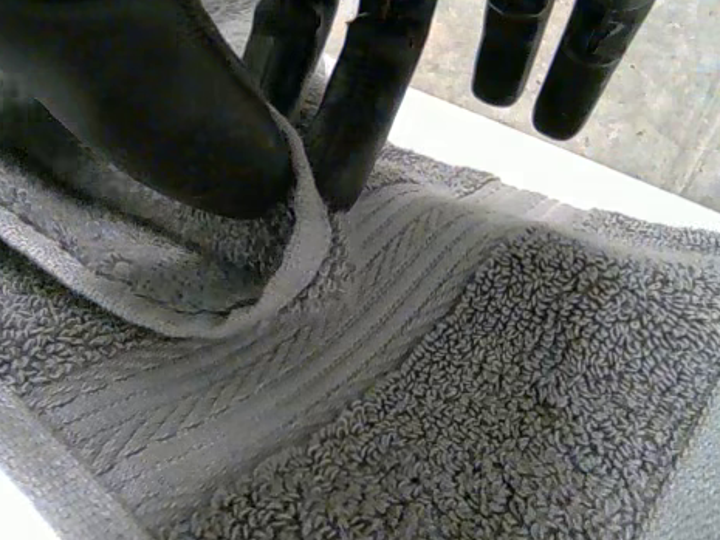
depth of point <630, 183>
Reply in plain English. Measured from the camera, point <630, 183> is 54.4 cm away.
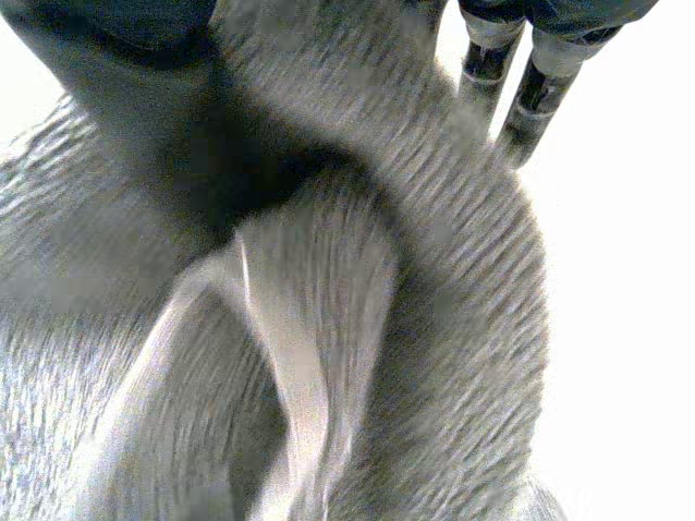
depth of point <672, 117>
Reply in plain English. Measured from the camera, point <672, 117> is 50.4 cm away.
